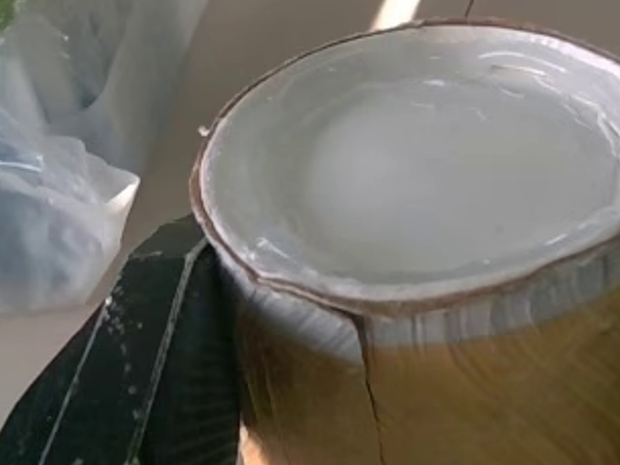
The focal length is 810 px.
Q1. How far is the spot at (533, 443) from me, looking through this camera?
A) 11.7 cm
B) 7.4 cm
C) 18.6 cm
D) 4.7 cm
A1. B

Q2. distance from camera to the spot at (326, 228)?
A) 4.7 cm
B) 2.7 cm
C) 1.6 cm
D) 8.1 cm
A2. D

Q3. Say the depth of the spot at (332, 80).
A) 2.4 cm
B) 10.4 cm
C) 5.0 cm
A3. B

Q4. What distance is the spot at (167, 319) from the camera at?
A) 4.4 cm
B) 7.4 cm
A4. B

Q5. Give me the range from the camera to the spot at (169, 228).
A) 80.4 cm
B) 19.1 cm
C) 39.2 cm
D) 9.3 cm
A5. D

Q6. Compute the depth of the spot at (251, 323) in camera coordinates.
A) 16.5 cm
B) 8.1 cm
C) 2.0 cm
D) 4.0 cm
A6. B

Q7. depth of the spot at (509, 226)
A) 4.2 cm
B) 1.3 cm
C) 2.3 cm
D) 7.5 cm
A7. D

